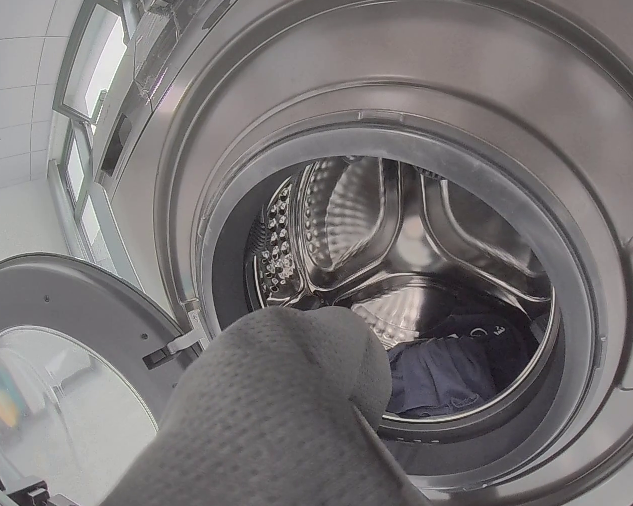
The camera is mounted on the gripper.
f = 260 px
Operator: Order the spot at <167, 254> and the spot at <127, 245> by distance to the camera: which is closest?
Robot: The spot at <167, 254>.
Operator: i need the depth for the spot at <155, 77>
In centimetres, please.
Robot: The camera is 17.3 cm from the spot at <155, 77>.
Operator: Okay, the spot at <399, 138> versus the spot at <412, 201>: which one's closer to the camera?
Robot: The spot at <399, 138>, by the look of it.
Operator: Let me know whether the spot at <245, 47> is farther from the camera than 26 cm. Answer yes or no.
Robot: No
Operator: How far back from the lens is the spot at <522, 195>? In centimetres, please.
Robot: The depth is 9.3 cm.
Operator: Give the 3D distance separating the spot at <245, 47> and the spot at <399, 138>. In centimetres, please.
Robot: Just about 11.3 cm.
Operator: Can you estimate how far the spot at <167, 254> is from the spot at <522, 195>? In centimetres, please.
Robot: Straight line: 30.9 cm.
